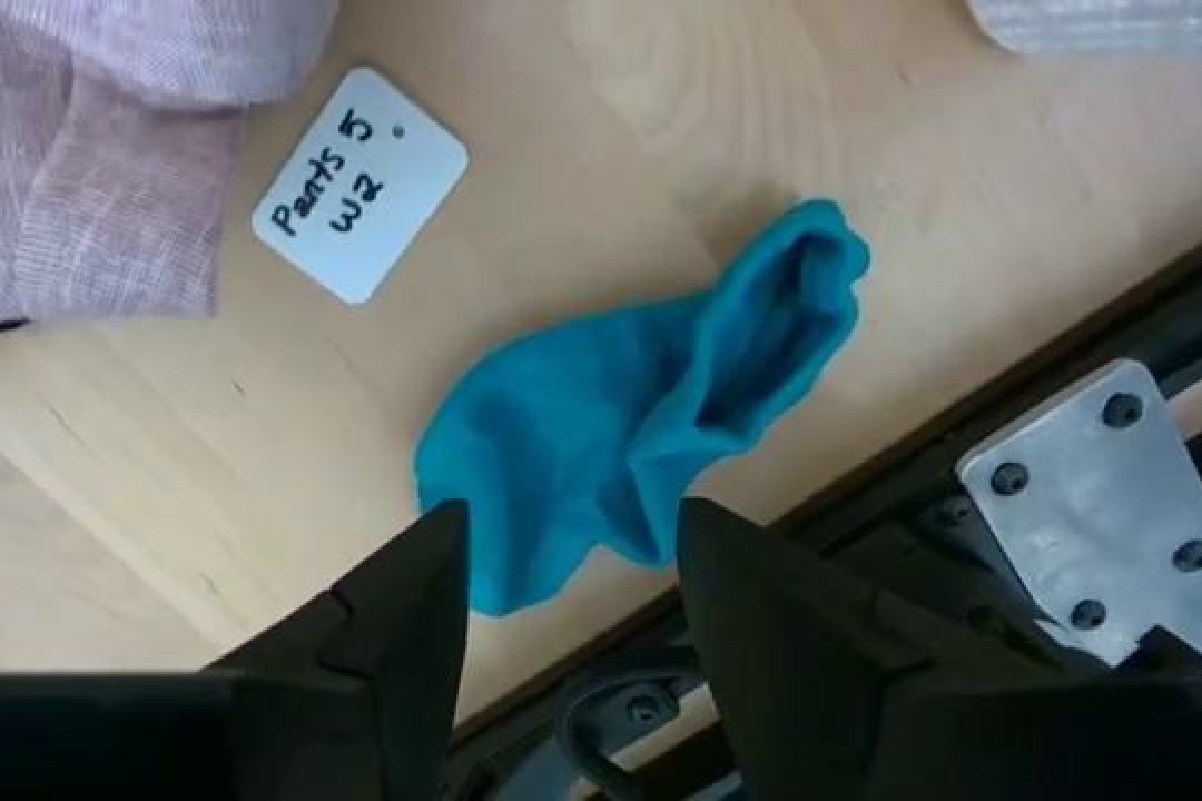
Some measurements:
For the white label card at column 372, row 170, the width is 35 mm.
In this image, the depth of the cloth at column 579, row 430 is roughly 186 mm.
Based on the photo, the length of the white label card at column 372, row 170 is estimated at 50 mm.
The straight-line distance between the cloth at column 579, row 430 and the white label card at column 372, row 170 is 84 mm.
